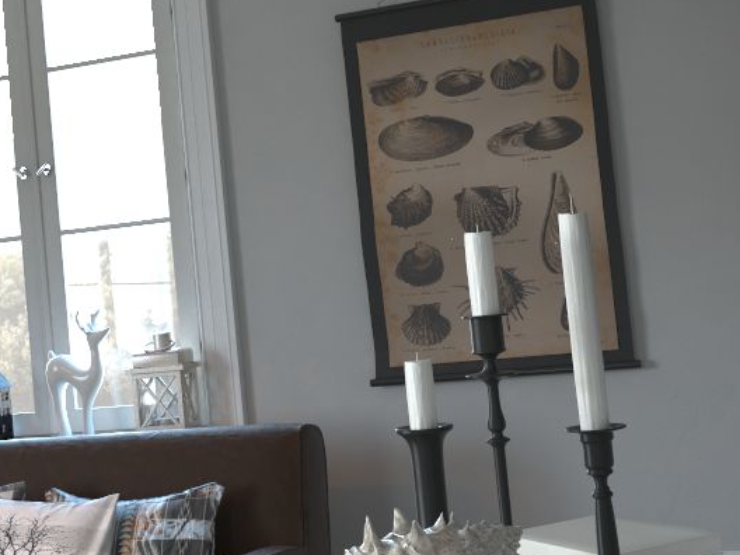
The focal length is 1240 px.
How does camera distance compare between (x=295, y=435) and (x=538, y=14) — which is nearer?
(x=295, y=435)

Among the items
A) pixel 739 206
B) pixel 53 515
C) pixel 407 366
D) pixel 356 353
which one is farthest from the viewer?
pixel 356 353

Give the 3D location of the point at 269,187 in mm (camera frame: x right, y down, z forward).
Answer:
(-315, -284, 3885)

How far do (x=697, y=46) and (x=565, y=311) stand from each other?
828mm

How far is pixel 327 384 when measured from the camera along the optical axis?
12.6ft

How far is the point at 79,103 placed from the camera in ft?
13.5

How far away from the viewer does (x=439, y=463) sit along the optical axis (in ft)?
4.25

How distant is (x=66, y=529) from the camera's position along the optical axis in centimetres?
307

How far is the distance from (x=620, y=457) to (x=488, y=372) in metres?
2.50

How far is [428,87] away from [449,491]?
120 centimetres

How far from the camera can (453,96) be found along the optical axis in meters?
3.67

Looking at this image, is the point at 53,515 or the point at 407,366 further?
the point at 53,515

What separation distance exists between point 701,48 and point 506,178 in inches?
25.5

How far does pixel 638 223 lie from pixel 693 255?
17 cm

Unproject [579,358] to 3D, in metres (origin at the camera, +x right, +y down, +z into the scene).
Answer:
(0.20, 0.08, 1.23)

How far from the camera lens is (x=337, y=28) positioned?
3.82 metres

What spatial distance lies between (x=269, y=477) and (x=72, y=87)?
1.65m

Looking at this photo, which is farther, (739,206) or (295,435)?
(739,206)

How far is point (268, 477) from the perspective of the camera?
3.23 metres

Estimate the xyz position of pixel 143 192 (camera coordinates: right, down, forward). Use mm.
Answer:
(-747, -280, 4059)

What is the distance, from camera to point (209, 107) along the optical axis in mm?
3905

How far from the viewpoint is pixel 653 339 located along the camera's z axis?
3560mm

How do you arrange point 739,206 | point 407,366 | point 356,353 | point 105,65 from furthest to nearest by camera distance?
point 105,65 → point 356,353 → point 739,206 → point 407,366
